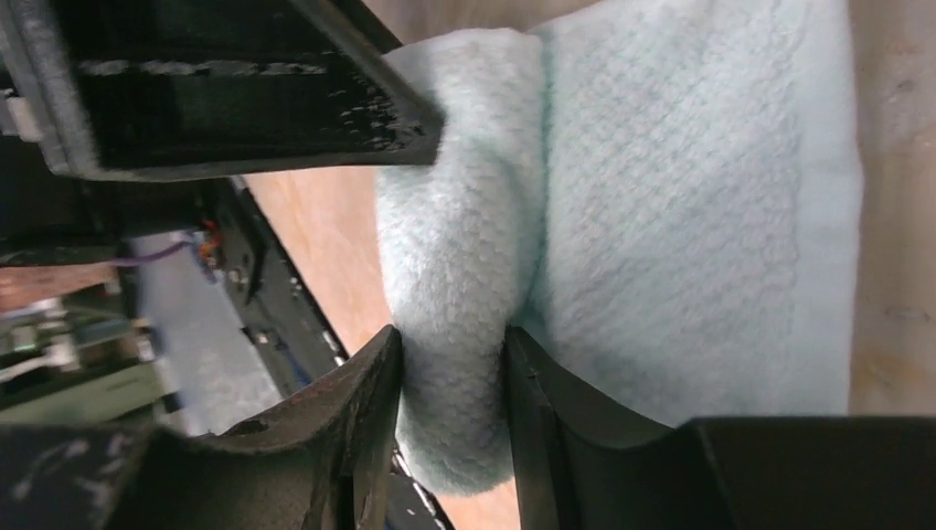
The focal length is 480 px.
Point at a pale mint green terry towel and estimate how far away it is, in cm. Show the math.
Pixel: (625, 220)
Opposite edges: (382, 260), (858, 219)
Apparent size = √((858 − 382)² + (260 − 219)²) = 478 px
Physical size ≈ 10.9 cm
Distance from the camera = focal length × physical size / apparent size = 480 × 10.9 / 478 = 10.9 cm
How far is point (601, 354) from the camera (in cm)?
12.9
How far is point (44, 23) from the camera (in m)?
0.087
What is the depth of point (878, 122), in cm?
9.1
